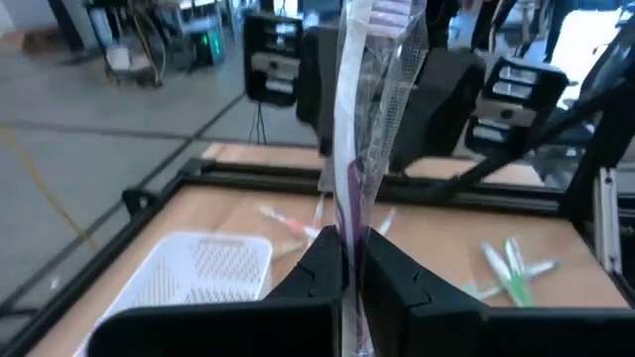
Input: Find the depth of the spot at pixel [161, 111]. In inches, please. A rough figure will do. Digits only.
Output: 125
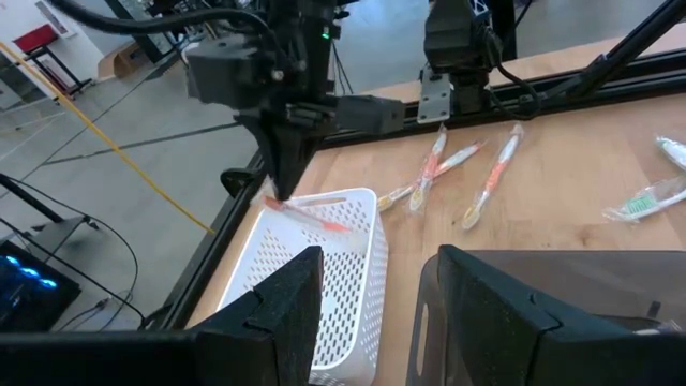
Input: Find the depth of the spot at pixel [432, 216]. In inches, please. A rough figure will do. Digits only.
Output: 17
